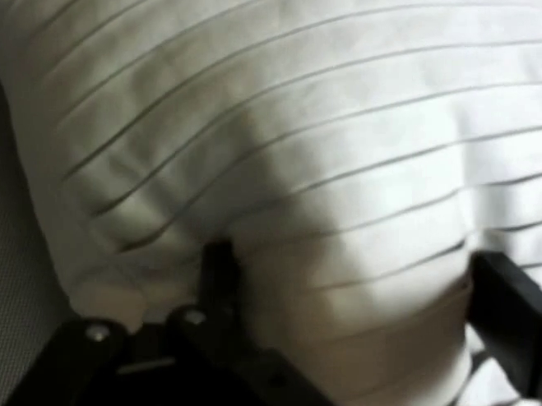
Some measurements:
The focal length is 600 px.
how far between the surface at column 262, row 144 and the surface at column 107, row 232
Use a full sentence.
The segment joining the surface at column 262, row 144 and the surface at column 107, row 232 has a length of 4.7 cm.
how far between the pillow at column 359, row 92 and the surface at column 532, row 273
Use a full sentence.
The segment joining the pillow at column 359, row 92 and the surface at column 532, row 273 has a length of 6.6 cm.
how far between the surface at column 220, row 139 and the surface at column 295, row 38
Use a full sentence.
The segment joining the surface at column 220, row 139 and the surface at column 295, row 38 has a length of 3.2 cm.
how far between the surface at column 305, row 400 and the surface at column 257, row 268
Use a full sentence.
The segment joining the surface at column 305, row 400 and the surface at column 257, row 268 has a length of 6.0 cm.
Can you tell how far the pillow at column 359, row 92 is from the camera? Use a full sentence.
Seen from the camera, the pillow at column 359, row 92 lies at a depth of 15.0 cm.
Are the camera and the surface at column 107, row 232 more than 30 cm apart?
no
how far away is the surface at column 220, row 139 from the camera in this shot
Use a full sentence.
From the look of it, the surface at column 220, row 139 is 14.4 cm from the camera.
